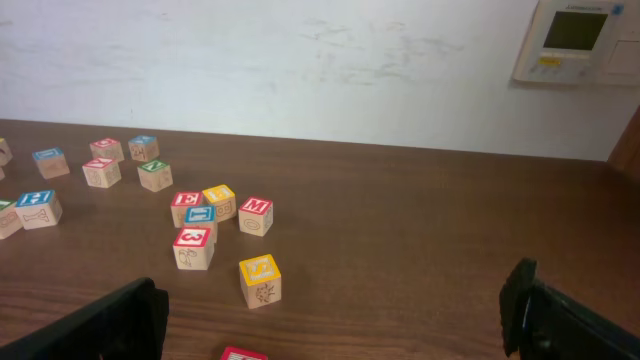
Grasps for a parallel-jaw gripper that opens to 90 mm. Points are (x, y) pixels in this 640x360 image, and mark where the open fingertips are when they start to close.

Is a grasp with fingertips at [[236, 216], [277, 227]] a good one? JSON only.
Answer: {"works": true}

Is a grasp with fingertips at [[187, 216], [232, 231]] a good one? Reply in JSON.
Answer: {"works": false, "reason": "misses"}

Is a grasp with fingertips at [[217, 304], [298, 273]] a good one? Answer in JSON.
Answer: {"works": true}

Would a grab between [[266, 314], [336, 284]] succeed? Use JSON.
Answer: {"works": false, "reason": "slips"}

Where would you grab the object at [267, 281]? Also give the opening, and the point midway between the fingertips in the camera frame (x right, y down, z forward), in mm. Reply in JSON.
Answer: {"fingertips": [[231, 296], [287, 280]], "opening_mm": 53, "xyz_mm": [-53, 101, 301]}

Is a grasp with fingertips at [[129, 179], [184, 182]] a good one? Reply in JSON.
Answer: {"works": true}

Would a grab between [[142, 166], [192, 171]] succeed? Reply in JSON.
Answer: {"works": false, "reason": "misses"}

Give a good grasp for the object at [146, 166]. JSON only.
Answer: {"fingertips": [[132, 184], [179, 176]]}

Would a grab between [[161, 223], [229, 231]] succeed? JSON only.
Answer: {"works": true}

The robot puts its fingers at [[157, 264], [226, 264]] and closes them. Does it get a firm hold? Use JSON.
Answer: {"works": false, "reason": "off_balance"}

